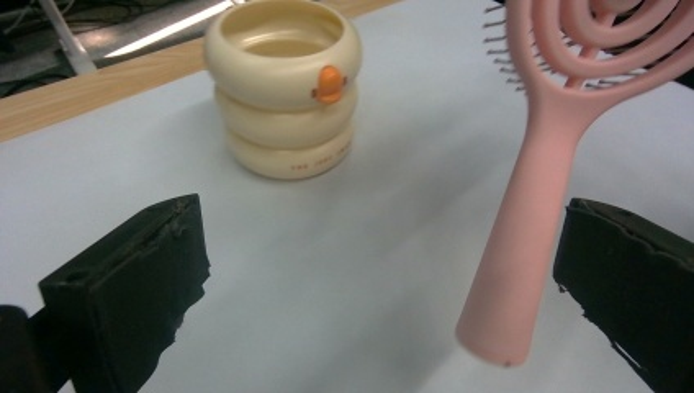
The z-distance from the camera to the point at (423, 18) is 456mm.
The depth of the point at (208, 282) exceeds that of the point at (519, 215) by 80mm.
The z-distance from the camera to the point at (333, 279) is 227mm.
